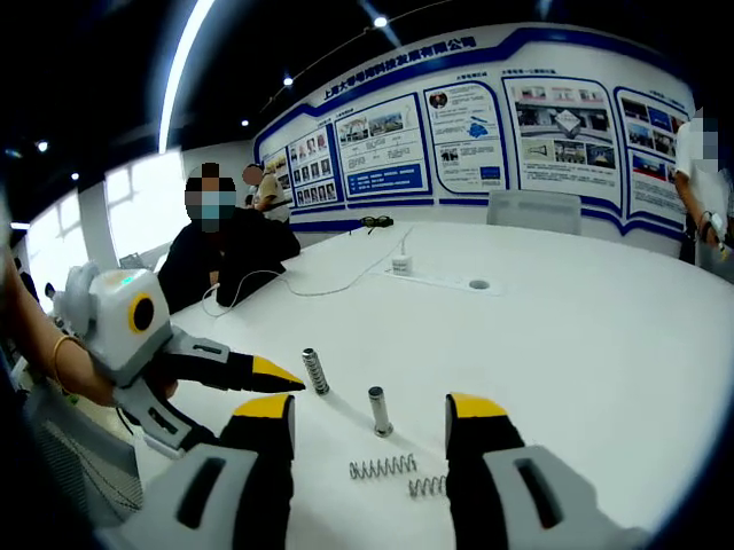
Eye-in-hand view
Please tell me the depth of the surface at [387, 450] as seen from the camera.
0.17 m

what depth is the surface at [528, 251] at
0.56 m

Depth of the surface at [166, 245] from the viewer?
3.13 m

Is the camera closer to the surface at [407, 196] than to the surface at [526, 179]? (Y/N)
N

Between the surface at [377, 474] and the surface at [327, 127], what's closest to the camera?
The surface at [377, 474]

Any idea how far the surface at [526, 179] is from the surface at [528, 251]?
1.50 m

